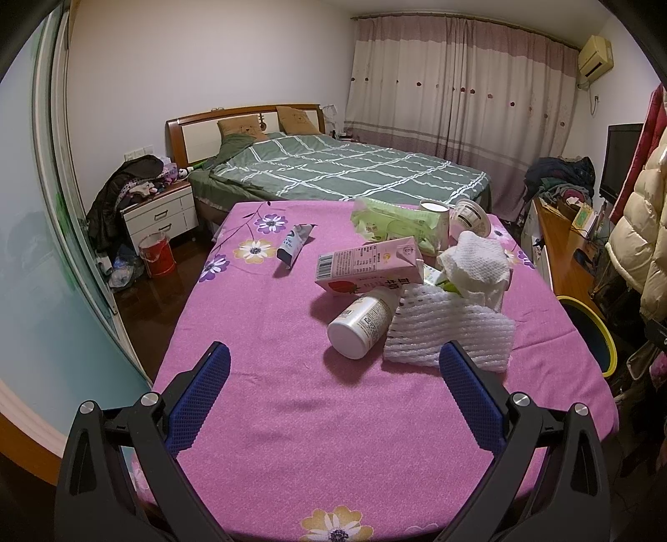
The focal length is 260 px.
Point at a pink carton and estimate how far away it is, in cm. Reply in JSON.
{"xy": [392, 264], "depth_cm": 26.5}
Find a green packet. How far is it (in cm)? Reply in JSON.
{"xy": [378, 221], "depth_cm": 35.5}
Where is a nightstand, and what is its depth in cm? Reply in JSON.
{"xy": [170, 213], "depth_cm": 159.8}
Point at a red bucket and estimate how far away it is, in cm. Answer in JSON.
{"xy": [154, 247], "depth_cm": 142.5}
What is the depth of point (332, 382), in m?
0.238
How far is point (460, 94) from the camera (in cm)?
216.4
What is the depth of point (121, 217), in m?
1.285
